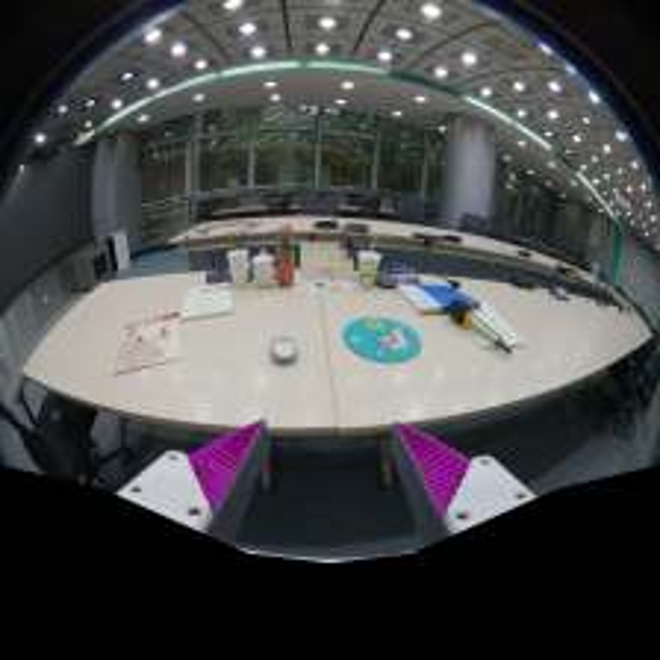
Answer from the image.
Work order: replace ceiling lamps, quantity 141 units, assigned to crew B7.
<question>Depth to the large pale conference table located at x=325, y=355, please. I need it in m.</question>
<answer>0.63</answer>
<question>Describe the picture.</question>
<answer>A fisheye view of a conference room shows a gripper with purple ridged fingers in front of a pale table holding a computer mouse, a round teal mat, papers, cups and a bottle.</answer>
<question>Kindly provide the distance between point x=393, y=163 and point x=263, y=166. I need it in m.</question>
<answer>2.90</answer>
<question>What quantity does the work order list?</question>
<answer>The work order lists 141 units.</answer>
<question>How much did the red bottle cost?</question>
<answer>I can't tell the bottle's price from the photo.</answer>
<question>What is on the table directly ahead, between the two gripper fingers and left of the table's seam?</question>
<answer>It is a computer mouse, grey or silver in colour.</answer>
